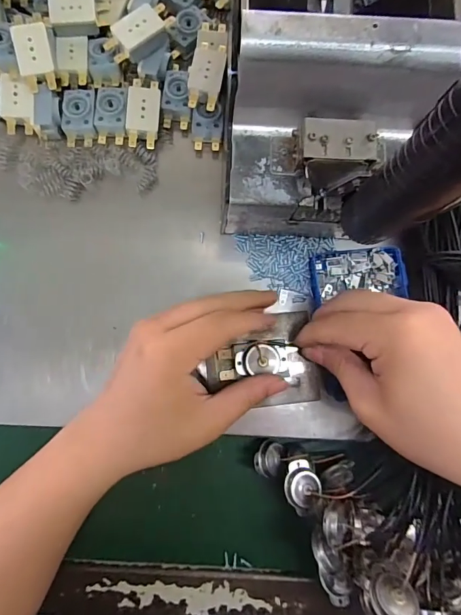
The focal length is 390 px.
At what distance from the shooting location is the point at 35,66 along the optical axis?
0.929 ft

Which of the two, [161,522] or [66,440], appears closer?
[66,440]

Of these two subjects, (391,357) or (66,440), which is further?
(66,440)

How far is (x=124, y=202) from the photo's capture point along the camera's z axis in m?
0.319

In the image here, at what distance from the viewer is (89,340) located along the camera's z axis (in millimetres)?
305

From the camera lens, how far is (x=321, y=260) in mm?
313

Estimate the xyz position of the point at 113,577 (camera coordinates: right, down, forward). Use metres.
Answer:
(-0.090, 0.204, 0.314)

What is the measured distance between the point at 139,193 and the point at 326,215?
0.157m

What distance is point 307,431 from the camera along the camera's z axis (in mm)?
315

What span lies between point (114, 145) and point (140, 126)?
0.030 meters

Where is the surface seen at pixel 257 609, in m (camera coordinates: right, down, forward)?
(0.019, 0.226, 0.319)

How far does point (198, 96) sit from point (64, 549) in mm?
351

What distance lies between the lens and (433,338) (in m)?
0.205

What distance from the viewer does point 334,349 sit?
264 millimetres

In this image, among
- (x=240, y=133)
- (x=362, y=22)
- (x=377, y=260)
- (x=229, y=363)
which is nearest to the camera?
(x=362, y=22)

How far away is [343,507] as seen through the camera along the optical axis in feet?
0.913

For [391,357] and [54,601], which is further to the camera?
[54,601]

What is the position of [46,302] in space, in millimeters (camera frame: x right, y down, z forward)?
(-150, -5, 309)

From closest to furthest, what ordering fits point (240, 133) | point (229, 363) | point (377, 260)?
point (240, 133)
point (229, 363)
point (377, 260)

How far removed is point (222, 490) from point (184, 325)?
0.161 metres

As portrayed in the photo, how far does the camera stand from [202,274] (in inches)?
12.42

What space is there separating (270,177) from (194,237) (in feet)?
0.314

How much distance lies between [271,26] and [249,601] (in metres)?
0.386
